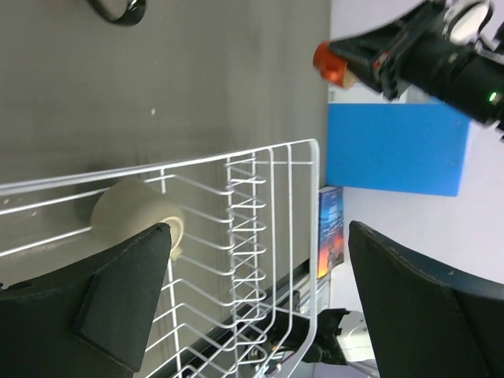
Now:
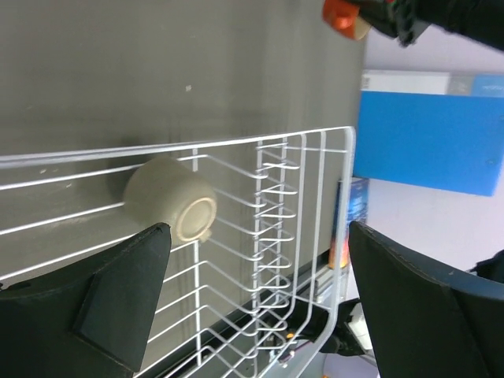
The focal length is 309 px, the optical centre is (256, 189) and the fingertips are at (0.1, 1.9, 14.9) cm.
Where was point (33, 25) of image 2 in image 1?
out of view
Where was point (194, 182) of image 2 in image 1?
[161, 202]
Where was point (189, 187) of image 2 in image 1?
[156, 206]
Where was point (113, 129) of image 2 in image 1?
[78, 156]
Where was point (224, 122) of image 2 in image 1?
[191, 142]
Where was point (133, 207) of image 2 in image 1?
[101, 231]
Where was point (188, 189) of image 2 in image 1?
[155, 209]
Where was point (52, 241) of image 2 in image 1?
[19, 269]
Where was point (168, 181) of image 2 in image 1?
[136, 202]
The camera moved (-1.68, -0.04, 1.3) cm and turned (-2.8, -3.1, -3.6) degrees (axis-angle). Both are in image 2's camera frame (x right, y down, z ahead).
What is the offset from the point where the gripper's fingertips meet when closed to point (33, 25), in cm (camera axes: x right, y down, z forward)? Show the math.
Same point in image 1: out of view, so can't triangulate
Estimated depth ≈ 20.3 cm
Right of the camera ≈ -14.8 cm
Down from the camera ≈ -10.9 cm
Offset = (right, down, depth) − fingertips = (-14.8, -10.9, 20.3) − (0.1, 1.9, 14.9) = (-14.9, -12.8, 5.4) cm
If I closed now, would that point be between the fingertips? no
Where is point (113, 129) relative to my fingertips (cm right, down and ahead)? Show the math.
Same point in image 1: (78, 156)
Lens distortion: small
Without the rotation = (78, 156) rotated by (2.8, 3.1, 3.6) degrees = (101, 131)
Parallax in x = 101 − 113 = -12 px
Pixels from centre = 101 − 256 = -155 px
Depth = (focal length × move right − pixels from centre × move ahead) ÷ parallax = (309 × (-1.68) − (-155) × 1.3) ÷ (-12) = (-519.12 − (-201.5)) ÷ (-12) = -317.62 ÷ (-12) = 26.5 cm
Right of the camera = (x − centre x) × depth ÷ focal length = (113 − 256) × 26.5 ÷ 309 = -12.3 cm
Down from the camera = (y − centre y) × depth ÷ focal length = (129 − 189) × 26.5 ÷ 309 = -5.1 cm
Offset = (right, down, depth) − fingertips = (-12.3, -5.1, 26.5) − (0.1, 1.9, 14.9) = (-12.4, -7.0, 11.6) cm
If I closed now, would that point be between the fingertips? no
